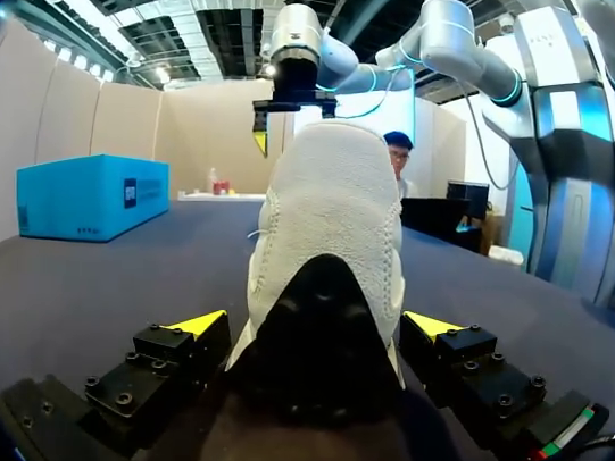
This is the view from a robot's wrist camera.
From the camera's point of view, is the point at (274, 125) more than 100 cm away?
Yes.
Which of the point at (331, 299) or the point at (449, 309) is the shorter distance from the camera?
That's the point at (331, 299).
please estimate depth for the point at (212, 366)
About 8 cm from the camera.
